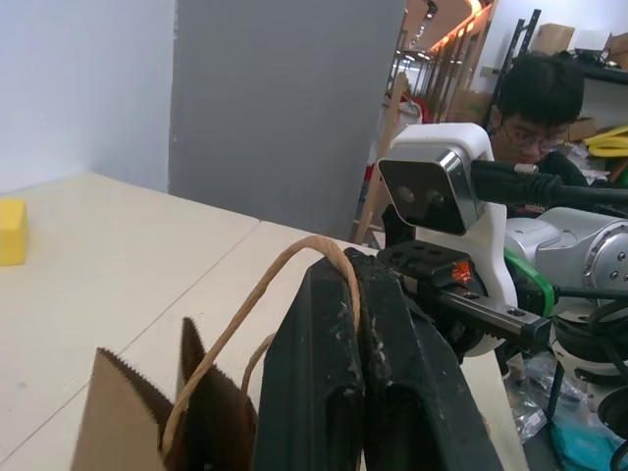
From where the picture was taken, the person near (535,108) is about 817 millimeters away.
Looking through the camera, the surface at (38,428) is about 286 millimeters away.
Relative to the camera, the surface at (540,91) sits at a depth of 810 millimeters.
